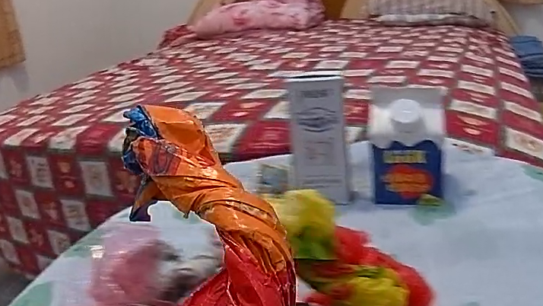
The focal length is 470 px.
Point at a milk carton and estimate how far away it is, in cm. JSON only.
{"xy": [408, 116], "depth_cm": 41.2}
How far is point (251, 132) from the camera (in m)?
0.747
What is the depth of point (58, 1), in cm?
253.2
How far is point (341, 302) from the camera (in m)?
0.264
